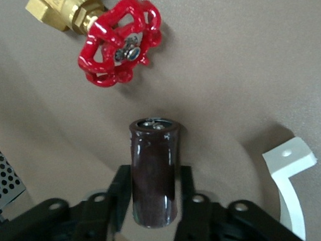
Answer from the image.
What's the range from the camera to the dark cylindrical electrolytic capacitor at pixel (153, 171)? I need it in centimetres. Depth: 13.9 centimetres.
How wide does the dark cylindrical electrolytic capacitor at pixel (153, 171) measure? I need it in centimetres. Roughly 2.8 centimetres.
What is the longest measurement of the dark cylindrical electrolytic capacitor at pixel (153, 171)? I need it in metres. It comes to about 0.065 metres.
